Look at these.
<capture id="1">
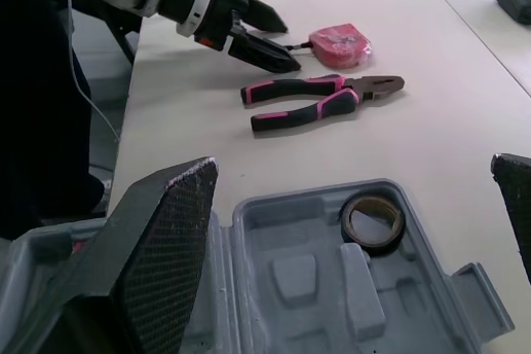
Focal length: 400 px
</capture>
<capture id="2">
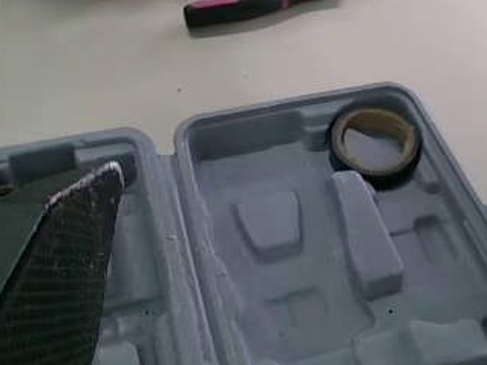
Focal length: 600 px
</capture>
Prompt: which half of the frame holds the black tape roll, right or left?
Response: Right.

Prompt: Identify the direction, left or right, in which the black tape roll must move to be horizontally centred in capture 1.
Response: Left.

